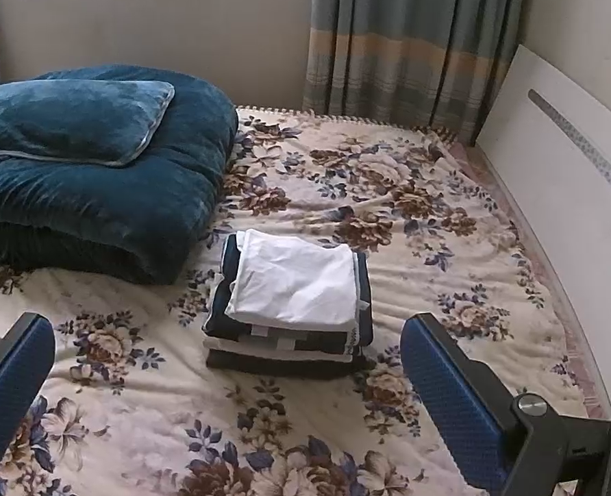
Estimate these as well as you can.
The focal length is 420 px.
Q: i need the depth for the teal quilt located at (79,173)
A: approximately 0.802 m
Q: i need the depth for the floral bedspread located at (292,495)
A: approximately 0.605 m
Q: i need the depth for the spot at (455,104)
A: approximately 1.631 m
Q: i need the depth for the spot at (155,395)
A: approximately 0.688 m
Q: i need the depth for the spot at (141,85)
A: approximately 1.031 m
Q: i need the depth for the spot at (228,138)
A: approximately 1.169 m
